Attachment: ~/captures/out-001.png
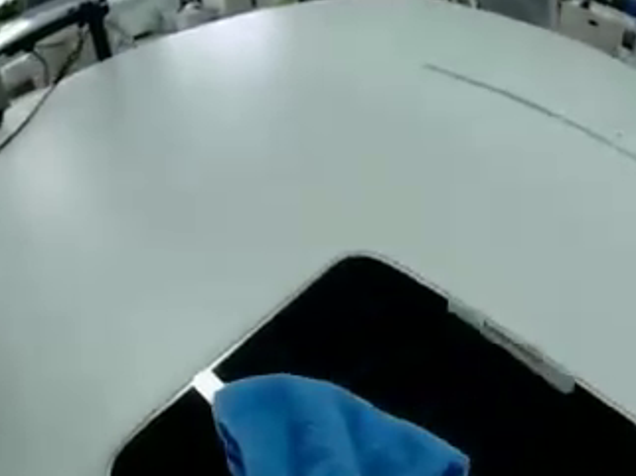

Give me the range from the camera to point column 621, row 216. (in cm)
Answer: 24.7 cm
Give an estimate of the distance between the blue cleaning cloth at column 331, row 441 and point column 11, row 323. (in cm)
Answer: 19.1 cm
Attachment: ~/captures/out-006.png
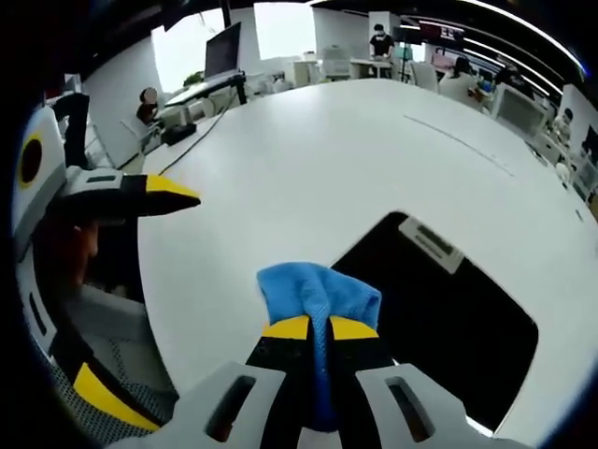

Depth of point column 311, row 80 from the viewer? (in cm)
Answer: 370.6 cm
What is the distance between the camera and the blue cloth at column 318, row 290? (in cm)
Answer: 11.7 cm
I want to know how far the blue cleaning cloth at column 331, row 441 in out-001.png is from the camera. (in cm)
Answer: 11.3 cm
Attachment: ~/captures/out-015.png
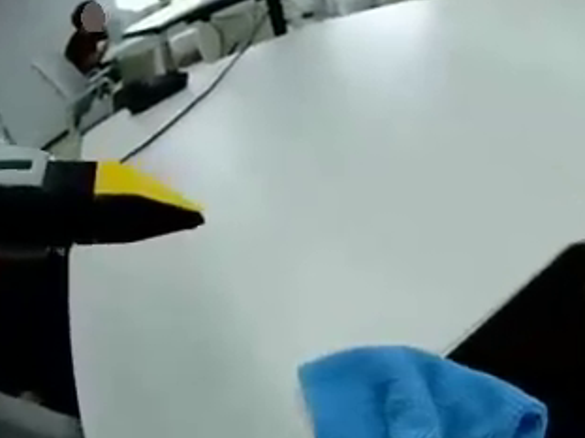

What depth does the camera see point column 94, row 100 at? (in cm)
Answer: 235.2 cm
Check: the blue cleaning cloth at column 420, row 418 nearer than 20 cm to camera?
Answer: yes
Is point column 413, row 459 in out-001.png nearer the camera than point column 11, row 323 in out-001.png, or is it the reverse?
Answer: point column 413, row 459 in out-001.png
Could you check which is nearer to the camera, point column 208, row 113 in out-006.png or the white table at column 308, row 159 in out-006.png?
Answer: the white table at column 308, row 159 in out-006.png
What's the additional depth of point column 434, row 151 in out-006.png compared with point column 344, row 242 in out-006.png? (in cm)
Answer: 9.9 cm
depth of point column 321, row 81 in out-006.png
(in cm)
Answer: 272.9 cm
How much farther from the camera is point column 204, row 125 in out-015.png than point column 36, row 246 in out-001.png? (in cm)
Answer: 18.1 cm
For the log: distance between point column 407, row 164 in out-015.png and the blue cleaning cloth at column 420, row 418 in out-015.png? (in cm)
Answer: 18.4 cm
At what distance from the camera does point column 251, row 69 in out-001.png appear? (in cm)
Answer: 44.6 cm
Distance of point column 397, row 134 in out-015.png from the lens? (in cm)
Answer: 28.6 cm
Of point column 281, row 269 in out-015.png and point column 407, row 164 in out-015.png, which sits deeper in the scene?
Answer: point column 407, row 164 in out-015.png
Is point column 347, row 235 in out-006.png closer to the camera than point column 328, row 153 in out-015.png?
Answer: yes
